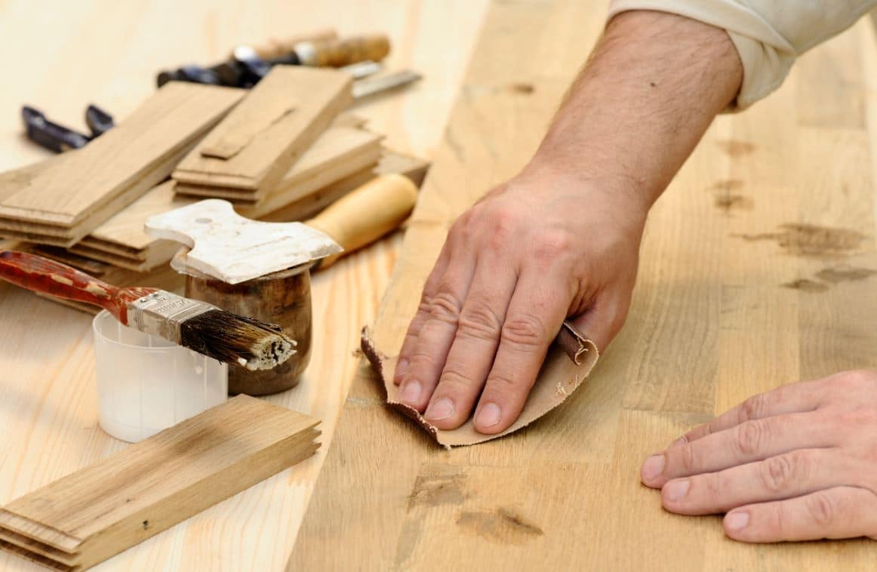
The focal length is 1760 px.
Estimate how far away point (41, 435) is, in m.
0.946
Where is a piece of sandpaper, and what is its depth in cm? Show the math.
Location: (536, 401)
Edges: (388, 399), (589, 373)
Apparent size = √((589 - 388)² + (399 - 373)²) = 203 px
Real size ≈ 11.1 cm
Depth = focal length × real size / apparent size = 1760 × 11.1 / 203 = 96.2 cm
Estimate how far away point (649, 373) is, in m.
1.010
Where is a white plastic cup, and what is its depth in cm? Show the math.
Location: (150, 381)
Edges: (96, 361), (222, 402)
Apparent size = √((222 - 96)² + (402 - 361)²) = 133 px
Real size ≈ 7.0 cm
Depth = focal length × real size / apparent size = 1760 × 7.0 / 133 = 92.6 cm
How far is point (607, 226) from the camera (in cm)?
98.2
